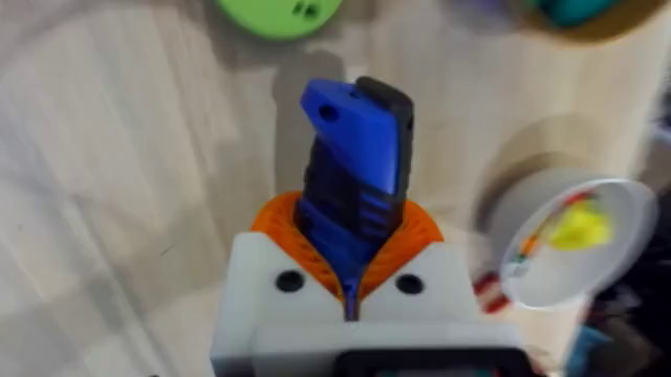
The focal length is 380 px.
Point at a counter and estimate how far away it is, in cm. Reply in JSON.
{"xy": [105, 157], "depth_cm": 26.9}
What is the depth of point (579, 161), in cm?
40.2
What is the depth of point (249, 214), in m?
0.323
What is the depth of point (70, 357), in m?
0.347
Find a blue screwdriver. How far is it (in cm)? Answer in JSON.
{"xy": [354, 157], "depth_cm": 15.7}
